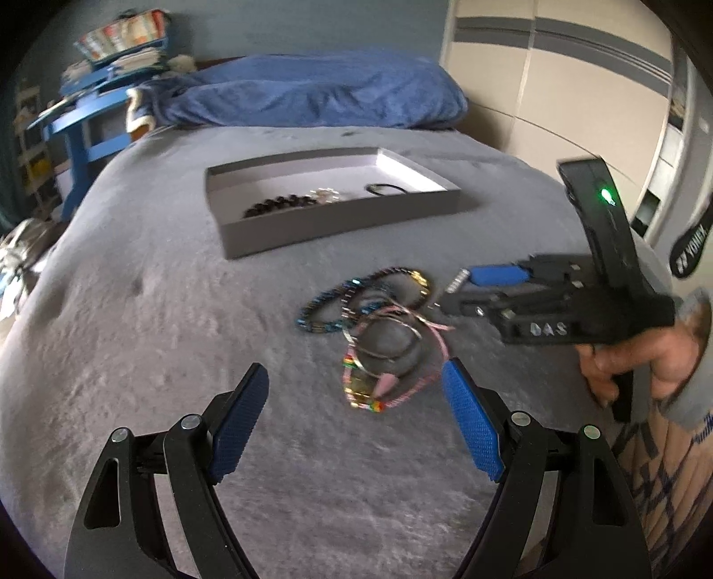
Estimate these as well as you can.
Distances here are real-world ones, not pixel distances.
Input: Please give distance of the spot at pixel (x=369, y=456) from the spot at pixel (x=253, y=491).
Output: 6.0 centimetres.
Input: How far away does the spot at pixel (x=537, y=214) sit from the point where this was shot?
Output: 41.2 centimetres.
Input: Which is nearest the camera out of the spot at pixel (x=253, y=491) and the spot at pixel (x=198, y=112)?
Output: The spot at pixel (x=253, y=491).
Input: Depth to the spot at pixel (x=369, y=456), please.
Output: 12.0 centimetres.
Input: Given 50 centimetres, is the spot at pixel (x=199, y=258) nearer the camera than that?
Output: Yes.
